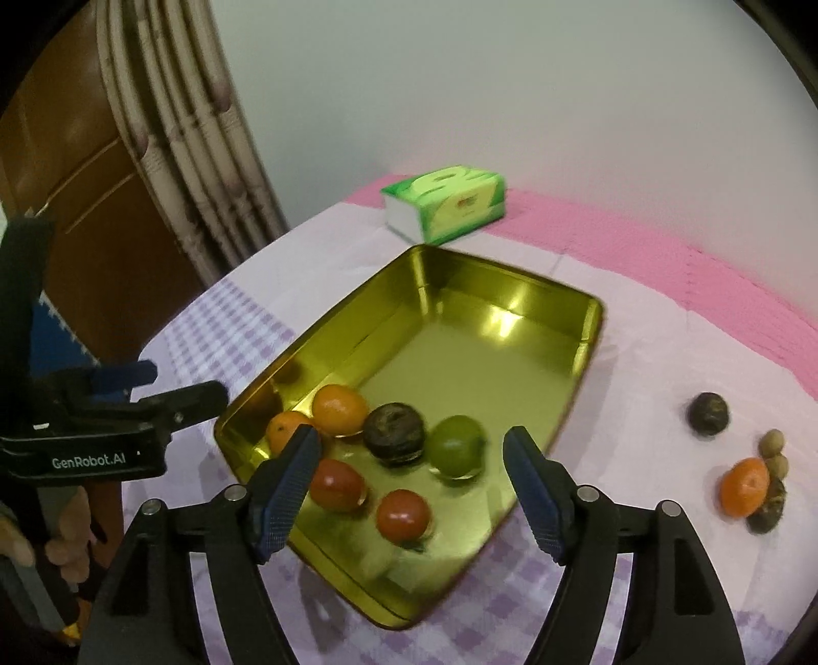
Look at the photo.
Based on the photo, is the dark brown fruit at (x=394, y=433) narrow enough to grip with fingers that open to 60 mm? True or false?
true

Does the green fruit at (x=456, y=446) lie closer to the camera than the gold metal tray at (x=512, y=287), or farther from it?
closer

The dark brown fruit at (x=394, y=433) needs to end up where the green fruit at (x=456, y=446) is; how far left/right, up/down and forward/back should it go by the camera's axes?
34 mm right, 2 mm down, 23 mm back

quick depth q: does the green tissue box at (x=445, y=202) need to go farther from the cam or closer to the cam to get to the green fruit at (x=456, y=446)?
closer

